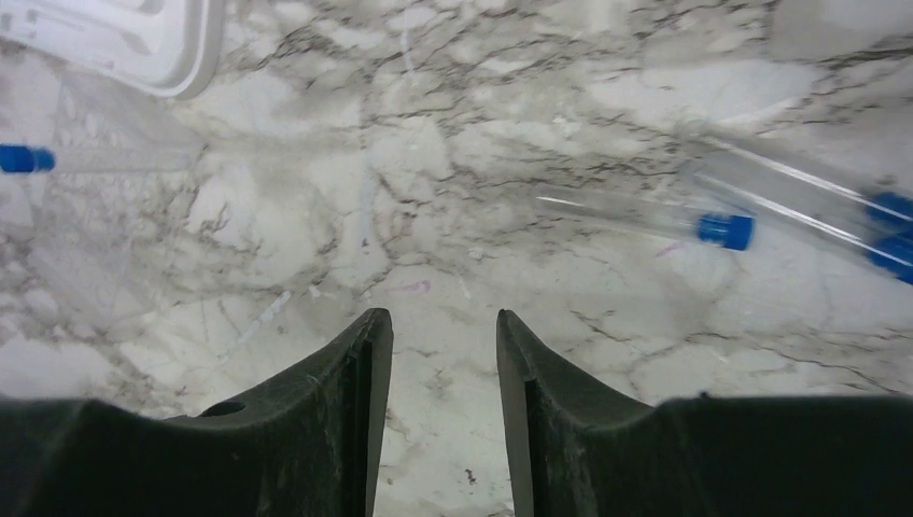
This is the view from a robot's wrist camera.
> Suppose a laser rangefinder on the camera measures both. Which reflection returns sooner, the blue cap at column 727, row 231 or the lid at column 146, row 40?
the blue cap
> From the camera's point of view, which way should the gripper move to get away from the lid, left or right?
right
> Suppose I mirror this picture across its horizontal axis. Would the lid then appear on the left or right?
left
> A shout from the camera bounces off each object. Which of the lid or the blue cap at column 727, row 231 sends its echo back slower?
the lid
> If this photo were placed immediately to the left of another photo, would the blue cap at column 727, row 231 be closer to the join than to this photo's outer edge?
yes
